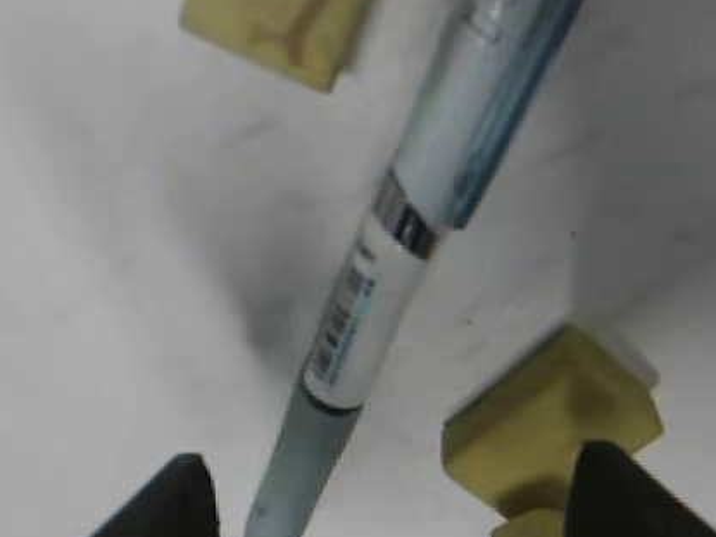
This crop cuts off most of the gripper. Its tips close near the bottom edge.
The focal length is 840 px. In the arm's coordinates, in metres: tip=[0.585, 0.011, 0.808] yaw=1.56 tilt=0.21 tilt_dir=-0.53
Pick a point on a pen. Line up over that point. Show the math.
Pen: at (399, 268)
Spot straight below the gripper: (411, 362)
Gap right in the image ≈ -0.002 m
Gap up in the image ≈ 0.021 m
Image right, in the arm's axes = (cos(yaw), sin(yaw)) = (cos(1.56), sin(1.56)) = (0.011, 1.000)
Image up, in the arm's axes = (-sin(yaw), cos(yaw)) = (-1.000, 0.011)
Move = gap right × image right + gap up × image up = -0.002 × (0.011, 1.000) + 0.021 × (-1.000, 0.011) = (-0.021, -0.002) m
Goal = tip + move = (0.585, 0.011) + (-0.021, -0.002) = (0.564, 0.009) m
Length of the move = √((-0.021)² + (-0.002)²) = 0.021 m
Lined up to begin with (within 0.02 m)? 0.021 ≥ 0.02, so no
